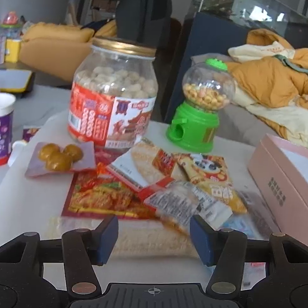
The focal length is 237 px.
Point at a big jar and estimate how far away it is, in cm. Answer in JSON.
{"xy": [115, 93], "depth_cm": 27.4}
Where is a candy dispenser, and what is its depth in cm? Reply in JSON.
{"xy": [200, 109], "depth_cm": 36.1}
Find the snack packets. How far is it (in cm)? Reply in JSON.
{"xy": [168, 181], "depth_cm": 23.4}
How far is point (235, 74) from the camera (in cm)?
105.2
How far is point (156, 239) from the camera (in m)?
0.18
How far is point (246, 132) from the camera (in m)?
0.86
